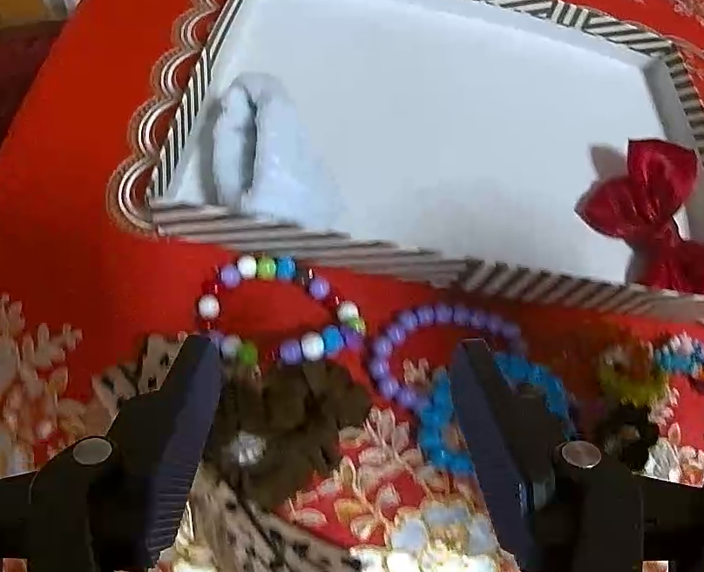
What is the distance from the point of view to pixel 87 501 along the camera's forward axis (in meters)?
0.067

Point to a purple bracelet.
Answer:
(424,319)

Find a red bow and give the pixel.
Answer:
[645, 194]

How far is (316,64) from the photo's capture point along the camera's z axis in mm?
312

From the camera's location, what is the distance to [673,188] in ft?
0.894

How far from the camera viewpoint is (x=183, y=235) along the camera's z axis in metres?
0.249

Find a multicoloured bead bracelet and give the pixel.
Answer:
(279, 307)

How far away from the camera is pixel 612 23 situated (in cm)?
33.3

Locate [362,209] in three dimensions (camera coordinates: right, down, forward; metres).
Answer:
(0.005, -0.039, 0.273)

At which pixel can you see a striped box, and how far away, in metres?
(427, 264), 0.236 metres

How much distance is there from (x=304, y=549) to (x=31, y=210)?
21.6 centimetres

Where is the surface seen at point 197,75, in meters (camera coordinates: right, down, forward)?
(-0.080, -0.108, 0.255)

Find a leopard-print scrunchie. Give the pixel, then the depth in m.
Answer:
(287,412), 0.212 m

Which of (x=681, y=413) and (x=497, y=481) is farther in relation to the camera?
(x=681, y=413)

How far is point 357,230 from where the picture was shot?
0.880 feet

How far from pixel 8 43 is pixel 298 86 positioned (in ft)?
2.391

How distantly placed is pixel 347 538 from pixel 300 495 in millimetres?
27

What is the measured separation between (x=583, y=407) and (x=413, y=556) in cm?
10.8

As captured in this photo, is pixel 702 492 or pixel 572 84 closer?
pixel 702 492

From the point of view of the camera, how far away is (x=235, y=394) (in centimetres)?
21.1

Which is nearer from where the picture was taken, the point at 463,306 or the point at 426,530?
the point at 426,530

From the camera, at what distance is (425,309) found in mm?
249
